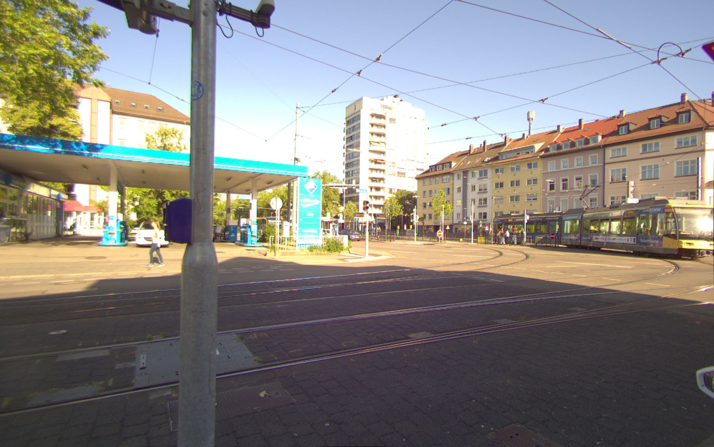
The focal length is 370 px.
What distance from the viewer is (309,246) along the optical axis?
18867 mm

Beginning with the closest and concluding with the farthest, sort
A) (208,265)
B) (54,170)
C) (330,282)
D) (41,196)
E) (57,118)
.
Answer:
(330,282) < (208,265) < (54,170) < (41,196) < (57,118)

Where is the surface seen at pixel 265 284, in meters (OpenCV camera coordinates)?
(-2.19, 1.29, 8.51)

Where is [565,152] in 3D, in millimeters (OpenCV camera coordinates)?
(33569, -11511, 59812)

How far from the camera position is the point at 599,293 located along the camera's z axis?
8023 millimetres

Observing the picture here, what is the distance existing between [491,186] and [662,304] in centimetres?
6907

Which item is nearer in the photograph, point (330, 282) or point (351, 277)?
point (330, 282)

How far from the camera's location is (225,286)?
818cm

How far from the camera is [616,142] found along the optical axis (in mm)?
53218

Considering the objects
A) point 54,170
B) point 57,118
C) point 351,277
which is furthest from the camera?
point 57,118

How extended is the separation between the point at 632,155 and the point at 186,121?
64.0 m

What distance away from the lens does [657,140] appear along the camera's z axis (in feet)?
161

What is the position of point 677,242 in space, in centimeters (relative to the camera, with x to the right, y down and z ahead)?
(1702, 83, 1961)

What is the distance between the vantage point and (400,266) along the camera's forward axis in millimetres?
12735

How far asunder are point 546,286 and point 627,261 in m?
10.1

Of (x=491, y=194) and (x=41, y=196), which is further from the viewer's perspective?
(x=491, y=194)

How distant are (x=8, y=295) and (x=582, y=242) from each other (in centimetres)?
3529

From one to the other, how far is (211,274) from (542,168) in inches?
2538

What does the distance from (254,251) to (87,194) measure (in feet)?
139

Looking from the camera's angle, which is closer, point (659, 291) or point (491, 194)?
point (659, 291)

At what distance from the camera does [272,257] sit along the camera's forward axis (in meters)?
16.3

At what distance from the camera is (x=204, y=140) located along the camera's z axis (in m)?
1.67

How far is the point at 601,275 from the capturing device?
1100 centimetres
